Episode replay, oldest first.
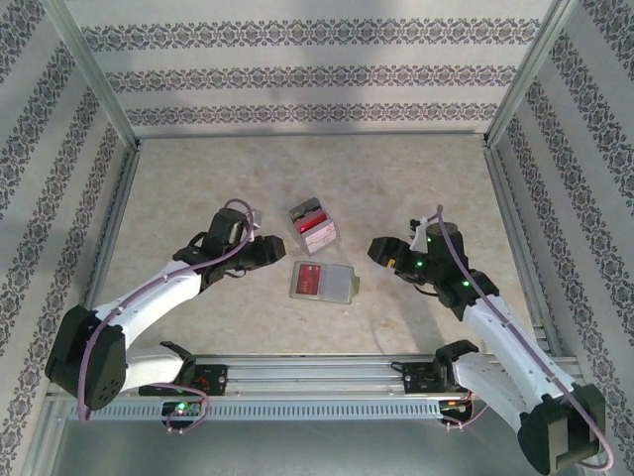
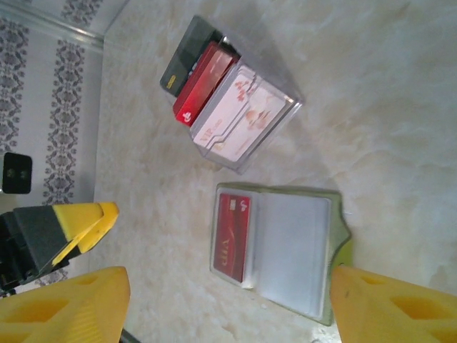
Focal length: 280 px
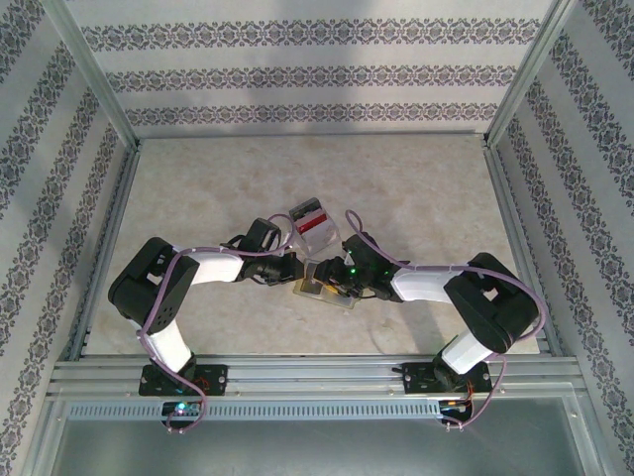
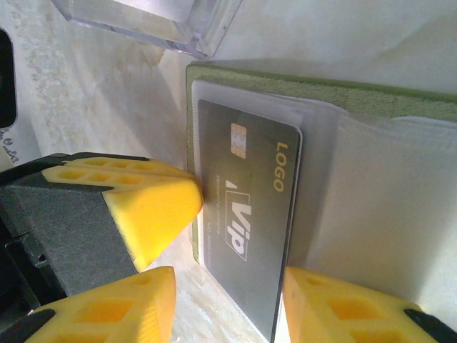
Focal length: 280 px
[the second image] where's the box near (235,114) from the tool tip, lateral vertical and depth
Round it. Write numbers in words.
right: one centimetre; up: one centimetre; forward: twenty centimetres
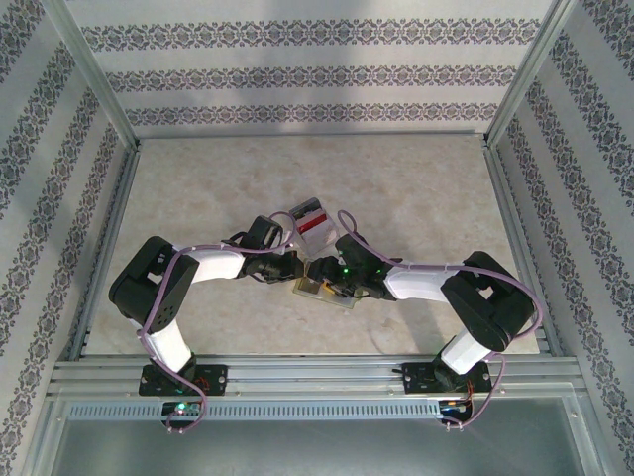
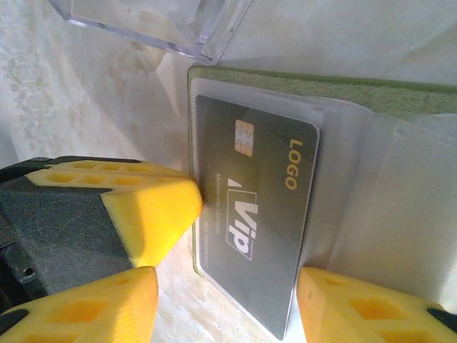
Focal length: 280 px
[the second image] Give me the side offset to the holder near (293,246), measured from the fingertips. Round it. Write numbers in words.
right: six centimetres
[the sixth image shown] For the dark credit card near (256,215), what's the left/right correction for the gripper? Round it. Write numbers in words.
right: one centimetre
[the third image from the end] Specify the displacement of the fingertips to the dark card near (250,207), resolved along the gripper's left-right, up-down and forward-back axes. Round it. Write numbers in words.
right: one centimetre; up: two centimetres; forward: two centimetres
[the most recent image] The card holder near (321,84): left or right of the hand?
right
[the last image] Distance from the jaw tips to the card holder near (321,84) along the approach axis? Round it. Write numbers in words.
one centimetre
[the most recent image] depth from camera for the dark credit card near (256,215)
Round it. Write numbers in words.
ten centimetres
